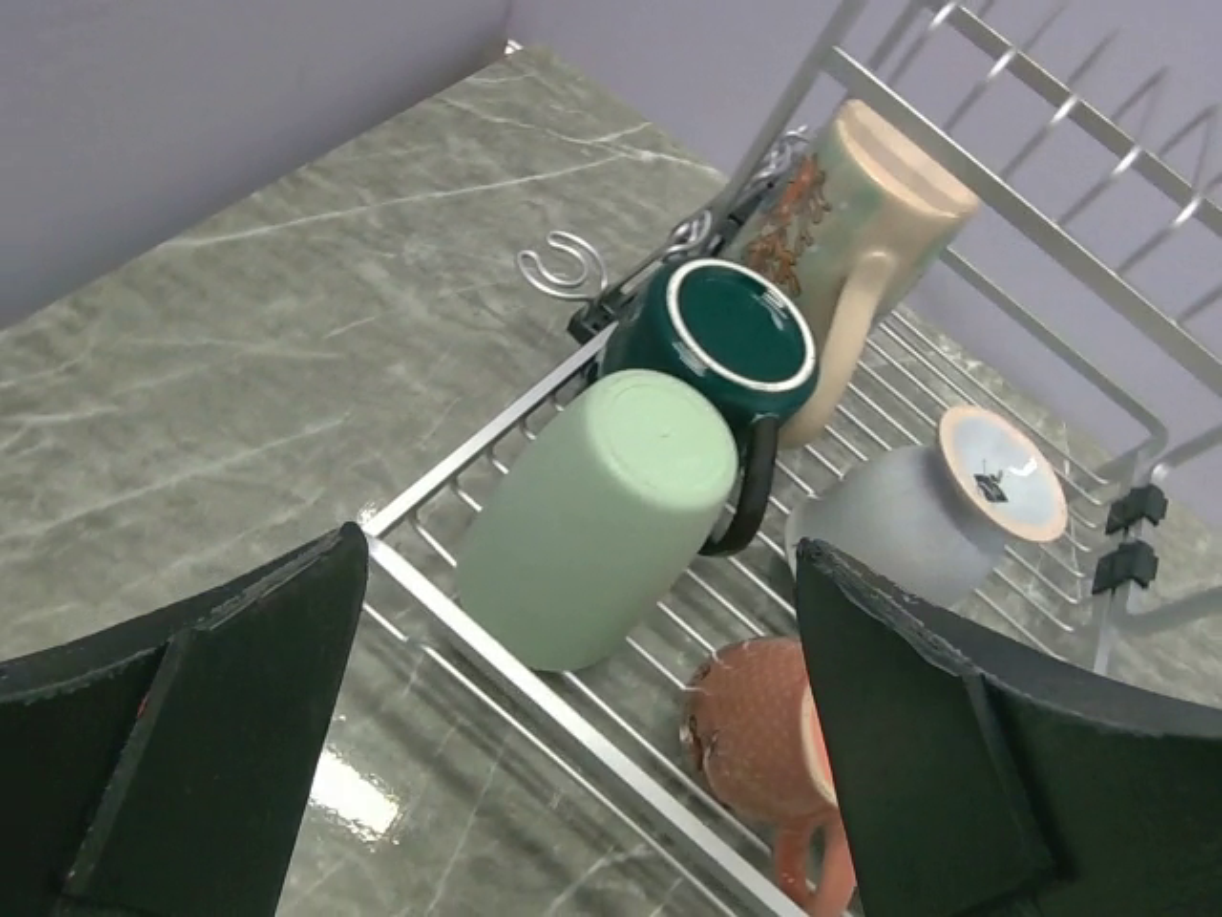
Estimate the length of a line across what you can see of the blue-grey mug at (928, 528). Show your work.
Real span: about 6.9 cm
Endpoints: (882, 456), (969, 592)
Apparent span = sqrt((969 - 882)^2 + (592 - 456)^2) = 161 px
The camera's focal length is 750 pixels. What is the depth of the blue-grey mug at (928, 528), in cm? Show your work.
Depth = focal length * real span / apparent span = 750 * 6.9 / 161 = 32.1 cm
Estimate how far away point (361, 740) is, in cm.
29.2
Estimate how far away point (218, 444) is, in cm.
33.2
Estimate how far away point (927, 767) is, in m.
0.09
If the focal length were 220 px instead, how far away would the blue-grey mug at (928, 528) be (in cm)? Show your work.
Depth = focal length * real span / apparent span = 220 * 6.9 / 161 = 9.4 cm
